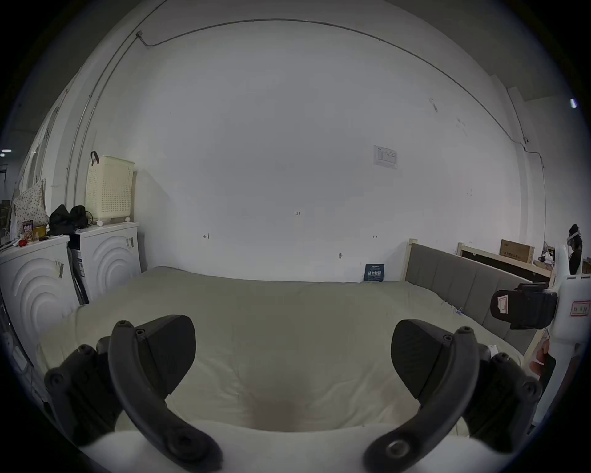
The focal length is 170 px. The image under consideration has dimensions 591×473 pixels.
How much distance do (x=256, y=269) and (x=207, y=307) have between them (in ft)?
1.70

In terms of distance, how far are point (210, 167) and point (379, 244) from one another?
1.38m

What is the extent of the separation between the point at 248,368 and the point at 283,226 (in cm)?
90.1

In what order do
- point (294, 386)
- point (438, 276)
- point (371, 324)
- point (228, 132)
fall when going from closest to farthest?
point (294, 386), point (371, 324), point (438, 276), point (228, 132)

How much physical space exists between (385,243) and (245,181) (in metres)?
1.14

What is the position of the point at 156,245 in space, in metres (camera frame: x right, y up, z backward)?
(-1.124, -0.070, -1.123)

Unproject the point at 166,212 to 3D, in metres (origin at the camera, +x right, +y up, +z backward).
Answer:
(-0.990, 0.187, -1.100)

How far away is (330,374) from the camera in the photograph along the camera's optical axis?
1.350ft

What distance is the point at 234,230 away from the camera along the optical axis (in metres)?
1.16

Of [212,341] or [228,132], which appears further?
[228,132]

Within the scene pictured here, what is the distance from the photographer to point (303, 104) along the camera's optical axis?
1062 mm

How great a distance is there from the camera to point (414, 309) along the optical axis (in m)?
0.76

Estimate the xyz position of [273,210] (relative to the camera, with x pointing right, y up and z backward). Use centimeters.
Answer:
(-14.9, 18.3, -116.2)

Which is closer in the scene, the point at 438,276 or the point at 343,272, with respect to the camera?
the point at 438,276

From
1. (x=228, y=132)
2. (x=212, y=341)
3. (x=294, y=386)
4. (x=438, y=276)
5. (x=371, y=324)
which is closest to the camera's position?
(x=294, y=386)

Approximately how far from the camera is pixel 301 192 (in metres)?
1.16

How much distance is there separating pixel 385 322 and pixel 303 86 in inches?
65.09

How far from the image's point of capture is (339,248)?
1233mm

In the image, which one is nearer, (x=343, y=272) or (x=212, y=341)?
(x=212, y=341)

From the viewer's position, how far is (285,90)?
103.1 centimetres

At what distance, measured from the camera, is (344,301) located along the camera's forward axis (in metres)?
0.91

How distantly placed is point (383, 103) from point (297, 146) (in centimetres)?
90.4

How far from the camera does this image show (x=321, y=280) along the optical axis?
4.098ft
